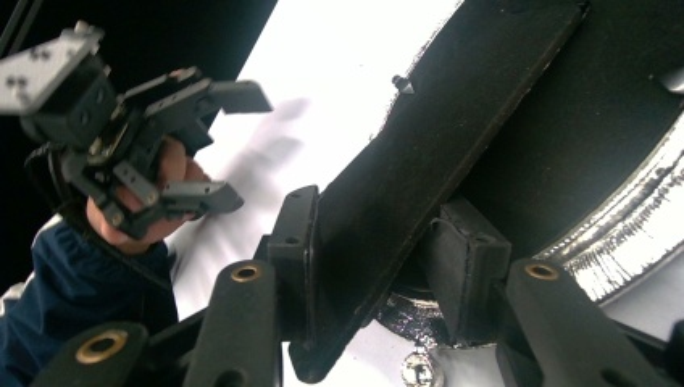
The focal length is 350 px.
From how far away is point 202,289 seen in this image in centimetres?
27.1

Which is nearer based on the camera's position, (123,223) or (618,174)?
(618,174)

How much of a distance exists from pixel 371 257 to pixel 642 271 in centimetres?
6.1

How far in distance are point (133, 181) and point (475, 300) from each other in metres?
0.208

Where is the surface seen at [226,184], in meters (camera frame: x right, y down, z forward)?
(-0.069, -0.005, 0.210)

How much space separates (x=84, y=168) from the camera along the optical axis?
213 millimetres

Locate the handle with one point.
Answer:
(436, 131)

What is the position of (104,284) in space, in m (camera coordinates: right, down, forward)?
(-0.206, 0.079, 0.302)

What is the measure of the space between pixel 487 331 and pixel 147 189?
201mm

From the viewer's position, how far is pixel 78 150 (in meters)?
0.215

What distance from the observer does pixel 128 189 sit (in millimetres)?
215

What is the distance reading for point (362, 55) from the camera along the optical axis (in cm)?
22.4

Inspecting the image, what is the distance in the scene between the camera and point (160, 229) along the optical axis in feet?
0.975

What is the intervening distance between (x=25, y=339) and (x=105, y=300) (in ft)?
0.229

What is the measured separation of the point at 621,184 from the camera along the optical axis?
7.4 centimetres

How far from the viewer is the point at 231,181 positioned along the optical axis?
0.318 metres

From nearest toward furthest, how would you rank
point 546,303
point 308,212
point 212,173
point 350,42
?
point 546,303, point 308,212, point 350,42, point 212,173
